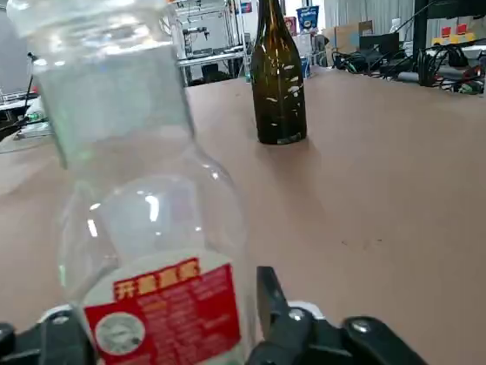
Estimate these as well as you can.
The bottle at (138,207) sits 0.070 m from the gripper's fingertips.
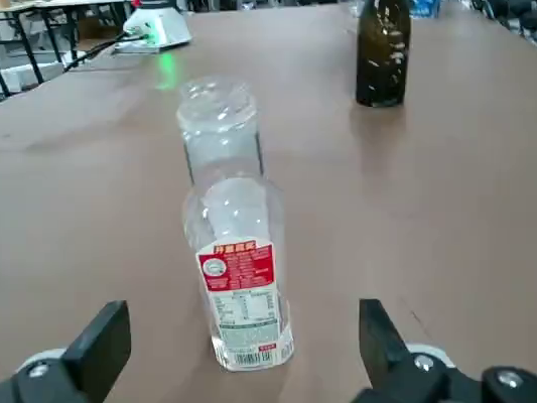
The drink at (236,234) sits 0.063 m from the gripper's fingertips.
